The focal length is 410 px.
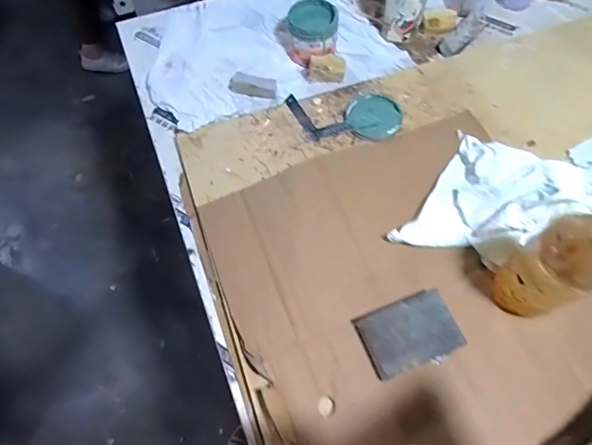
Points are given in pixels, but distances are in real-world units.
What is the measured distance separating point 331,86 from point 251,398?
1.594ft

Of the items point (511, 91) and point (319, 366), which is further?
point (511, 91)

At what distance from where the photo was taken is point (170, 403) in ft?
4.110

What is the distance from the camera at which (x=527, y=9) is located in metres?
0.757

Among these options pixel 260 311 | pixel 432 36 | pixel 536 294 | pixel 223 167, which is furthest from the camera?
pixel 432 36

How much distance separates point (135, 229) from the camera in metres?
1.491

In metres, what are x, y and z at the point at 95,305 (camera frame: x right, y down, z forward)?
(-0.687, 0.284, 1.409)

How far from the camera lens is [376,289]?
49.5 centimetres

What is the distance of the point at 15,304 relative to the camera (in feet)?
4.536

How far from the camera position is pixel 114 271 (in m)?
1.453

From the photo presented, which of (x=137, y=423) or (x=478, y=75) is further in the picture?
(x=137, y=423)

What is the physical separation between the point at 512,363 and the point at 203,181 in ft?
1.450

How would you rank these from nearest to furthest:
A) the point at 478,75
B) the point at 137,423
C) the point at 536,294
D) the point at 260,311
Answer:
the point at 536,294 < the point at 260,311 < the point at 478,75 < the point at 137,423

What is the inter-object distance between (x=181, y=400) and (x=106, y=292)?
0.461 m

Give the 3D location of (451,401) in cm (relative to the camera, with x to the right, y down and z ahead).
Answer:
(16.5, 19.0, 43.7)

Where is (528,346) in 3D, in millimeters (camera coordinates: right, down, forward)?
(258, 138, 456)

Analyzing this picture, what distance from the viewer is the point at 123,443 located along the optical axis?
1.201 meters

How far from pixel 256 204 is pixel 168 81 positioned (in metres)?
0.291

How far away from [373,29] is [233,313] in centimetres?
54.8

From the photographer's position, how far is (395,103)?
0.633 meters

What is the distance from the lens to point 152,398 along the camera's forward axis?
4.154 ft

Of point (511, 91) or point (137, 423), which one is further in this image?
point (137, 423)

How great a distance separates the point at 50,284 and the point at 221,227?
118.3cm
